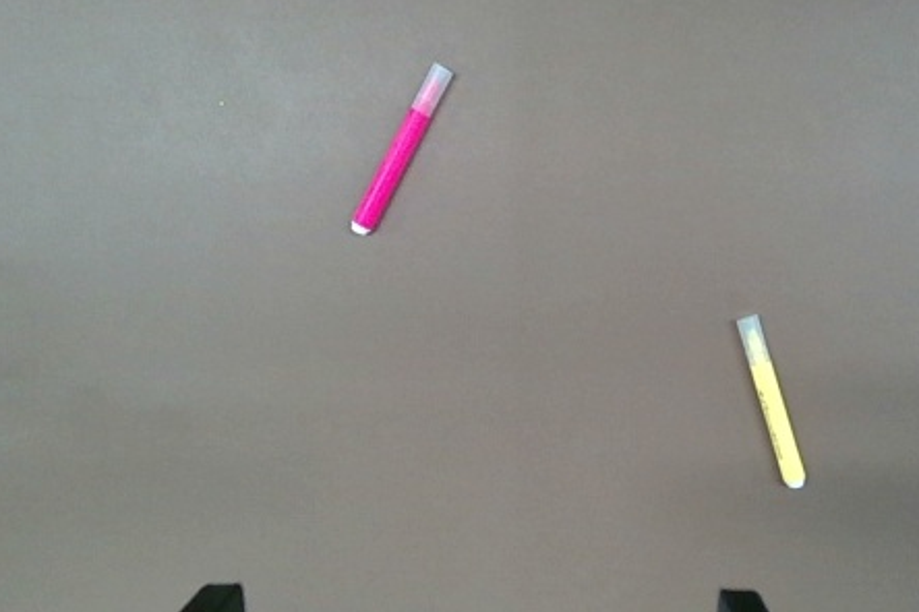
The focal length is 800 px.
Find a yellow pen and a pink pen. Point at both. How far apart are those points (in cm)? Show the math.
Yellow pen: at (752, 333), depth: about 57.6 cm
Pink pen: at (410, 133), depth: about 56.8 cm
Offset in the image plane: about 28.3 cm
Depth offset = 57.6 - 56.8 = 0.8 cm
Straight-line distance = sqrt(offset in the image plane^2 + depth offset^2) = sqrt(28.3^2 + 0.8^2) = 28.3 cm
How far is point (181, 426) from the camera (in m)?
0.621
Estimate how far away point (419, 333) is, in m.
0.598
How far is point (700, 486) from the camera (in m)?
0.601
